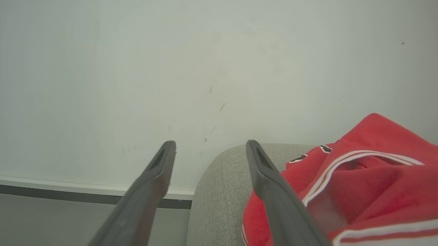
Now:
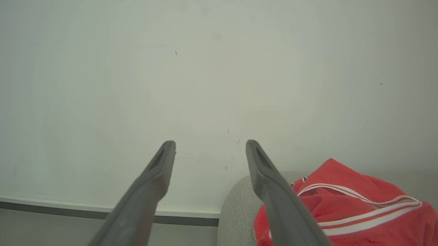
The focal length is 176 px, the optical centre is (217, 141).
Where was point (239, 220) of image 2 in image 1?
[219, 207]
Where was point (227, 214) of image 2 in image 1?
[202, 198]
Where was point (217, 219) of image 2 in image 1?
[189, 202]
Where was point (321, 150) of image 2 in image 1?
[321, 123]
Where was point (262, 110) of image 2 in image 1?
[257, 63]
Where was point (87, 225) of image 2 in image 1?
[24, 206]
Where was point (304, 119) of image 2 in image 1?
[308, 80]
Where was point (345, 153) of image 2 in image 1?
[347, 129]
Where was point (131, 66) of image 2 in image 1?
out of view
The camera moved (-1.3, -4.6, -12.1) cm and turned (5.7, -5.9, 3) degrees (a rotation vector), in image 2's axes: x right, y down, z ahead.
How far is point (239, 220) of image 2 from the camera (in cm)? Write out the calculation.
In image 1: (219, 207)
Lens distortion: small
With the camera's turn undone = (219, 207) rotated by (-5.7, 5.9, -3) degrees = (242, 228)
Shift in y = 228 - 220 = 8 px, too small to triangulate
Depth by eye: about 31.0 cm
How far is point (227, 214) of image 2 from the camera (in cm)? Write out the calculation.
In image 1: (202, 198)
Lens distortion: small
With the camera's turn undone = (202, 198) rotated by (-5.7, 5.9, -3) degrees = (224, 218)
Shift in y = 218 - 214 = 4 px, too small to triangulate
Depth by eye: about 36.1 cm
